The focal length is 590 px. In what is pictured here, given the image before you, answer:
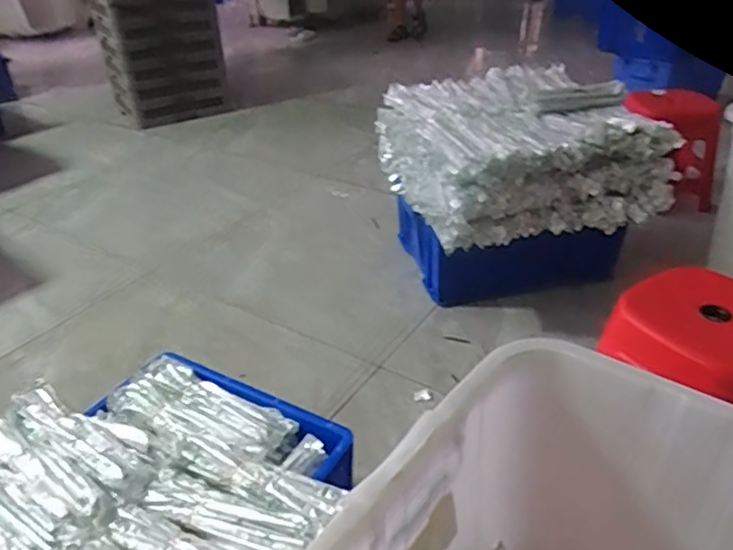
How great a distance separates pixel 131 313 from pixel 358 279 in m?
0.615

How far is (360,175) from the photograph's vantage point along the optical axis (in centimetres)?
236.5

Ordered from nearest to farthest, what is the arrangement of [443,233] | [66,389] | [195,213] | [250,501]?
[250,501] < [443,233] < [66,389] < [195,213]

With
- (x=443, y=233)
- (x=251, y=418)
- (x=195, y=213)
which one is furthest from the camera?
(x=195, y=213)

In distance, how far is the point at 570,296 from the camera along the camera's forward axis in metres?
1.544

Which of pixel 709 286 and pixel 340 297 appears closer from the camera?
pixel 709 286

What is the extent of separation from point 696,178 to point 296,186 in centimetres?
127.6

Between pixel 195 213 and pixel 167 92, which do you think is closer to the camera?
pixel 195 213

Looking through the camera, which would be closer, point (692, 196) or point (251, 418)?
point (251, 418)

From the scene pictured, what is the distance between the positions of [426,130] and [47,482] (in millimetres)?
1040

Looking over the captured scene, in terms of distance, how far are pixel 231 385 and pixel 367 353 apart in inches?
17.53

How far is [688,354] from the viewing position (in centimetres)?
90.2

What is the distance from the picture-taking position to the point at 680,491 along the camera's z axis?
2.323 feet

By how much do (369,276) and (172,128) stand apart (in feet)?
5.139

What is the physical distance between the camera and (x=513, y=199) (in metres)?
1.270

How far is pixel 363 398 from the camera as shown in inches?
50.07

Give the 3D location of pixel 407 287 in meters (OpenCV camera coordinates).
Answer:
(0.110, 0.032, 1.562)

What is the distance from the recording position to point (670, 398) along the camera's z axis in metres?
0.663

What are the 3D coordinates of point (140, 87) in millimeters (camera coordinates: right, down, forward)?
(-925, -768, 2405)

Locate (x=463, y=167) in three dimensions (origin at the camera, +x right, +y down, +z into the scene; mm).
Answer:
(206, -228, 1244)

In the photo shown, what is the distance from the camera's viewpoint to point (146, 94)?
8.099ft

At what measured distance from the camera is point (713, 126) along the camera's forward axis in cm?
174.6

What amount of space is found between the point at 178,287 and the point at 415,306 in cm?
66.4
